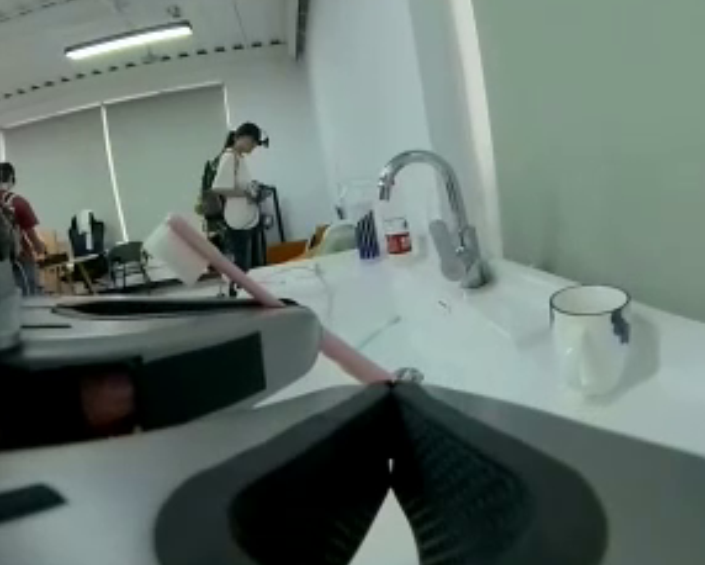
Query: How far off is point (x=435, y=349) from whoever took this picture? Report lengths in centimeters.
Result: 72.0 cm.
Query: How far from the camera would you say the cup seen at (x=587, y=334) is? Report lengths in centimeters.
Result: 30.0 cm.
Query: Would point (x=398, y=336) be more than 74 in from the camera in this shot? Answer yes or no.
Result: No.
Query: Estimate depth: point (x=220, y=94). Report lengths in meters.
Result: 3.660 m.
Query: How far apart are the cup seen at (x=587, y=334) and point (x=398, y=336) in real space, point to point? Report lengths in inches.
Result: 21.9 in.
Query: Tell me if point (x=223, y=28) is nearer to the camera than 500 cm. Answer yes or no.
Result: Yes.
